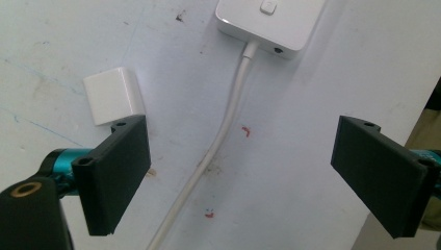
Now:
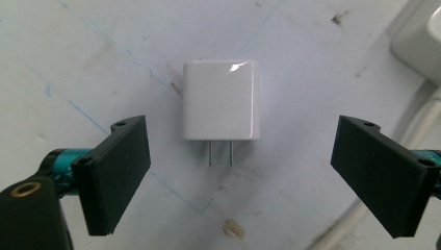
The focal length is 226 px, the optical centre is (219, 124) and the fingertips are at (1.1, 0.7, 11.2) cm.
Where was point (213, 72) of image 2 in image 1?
[99, 81]
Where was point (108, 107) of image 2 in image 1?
[55, 119]
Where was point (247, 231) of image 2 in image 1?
[157, 171]
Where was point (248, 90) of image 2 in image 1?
[121, 86]
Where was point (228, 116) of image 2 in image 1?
[115, 105]
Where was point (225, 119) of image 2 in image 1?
[114, 107]
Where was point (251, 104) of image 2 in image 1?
[126, 93]
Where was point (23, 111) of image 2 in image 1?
[5, 136]
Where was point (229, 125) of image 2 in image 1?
[117, 110]
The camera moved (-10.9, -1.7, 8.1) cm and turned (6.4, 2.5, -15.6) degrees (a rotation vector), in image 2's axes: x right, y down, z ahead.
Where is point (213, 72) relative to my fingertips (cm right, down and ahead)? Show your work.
In image 1: (99, 81)
Lens distortion: small
Without the rotation = (99, 81) rotated by (-6.4, -2.5, 15.6) degrees = (102, 74)
Parallax in x = 102 - 213 = -111 px
Pixels from centre = 102 - 219 = -117 px
Depth = (focal length * move right - pixels from centre * move ahead) / parallax = (226 * (-10.9) - (-117) * 8.1) / (-111) = (-2463.4 - (-947.7)) / (-111) = -1515.7 / (-111) = 13.7 cm
Right of the camera = (x - centre x) * depth / focal length = (213 - 219) * 13.7 / 226 = -0.4 cm
Down from the camera = (y - centre y) * depth / focal length = (72 - 124) * 13.7 / 226 = -3.2 cm
From the fingertips = (right, down, depth) - fingertips = (-0.4, -3.2, 13.7) - (1.1, 0.7, 11.2) = (-1.5, -3.9, 2.5) cm
Would the fingertips close on that exact spot? no
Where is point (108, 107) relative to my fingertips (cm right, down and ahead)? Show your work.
In image 1: (55, 119)
Lens distortion: small
Without the rotation = (55, 119) rotated by (-6.4, -2.5, 15.6) degrees = (45, 98)
Parallax in x = 45 - 108 = -63 px
Pixels from centre = 45 - 219 = -174 px
Depth = (focal length * move right - pixels from centre * move ahead) / parallax = (226 * (-10.9) - (-174) * 8.1) / (-63) = (-2463.4 - (-1409.4)) / (-63) = -1054 / (-63) = 16.7 cm
Right of the camera = (x - centre x) * depth / focal length = (108 - 219) * 16.7 / 226 = -8.2 cm
Down from the camera = (y - centre y) * depth / focal length = (107 - 124) * 16.7 / 226 = -1.3 cm
From the fingertips = (right, down, depth) - fingertips = (-8.2, -1.3, 16.7) - (1.1, 0.7, 11.2) = (-9.3, -2.0, 5.5) cm
Would the fingertips close on that exact spot? no
